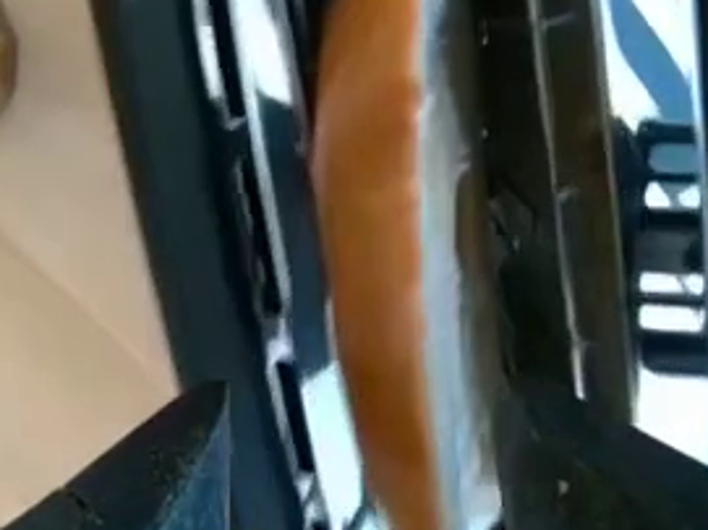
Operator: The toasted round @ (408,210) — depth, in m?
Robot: 0.096 m.
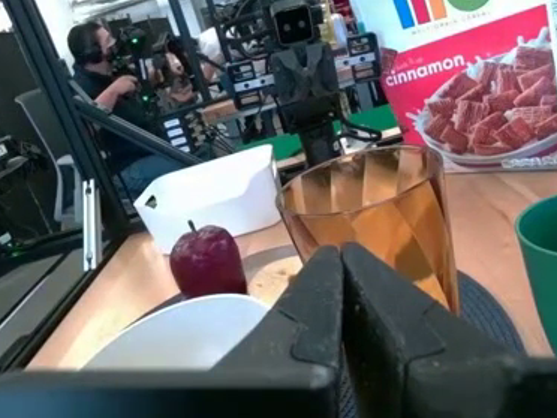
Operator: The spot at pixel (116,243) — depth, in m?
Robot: 0.798 m.
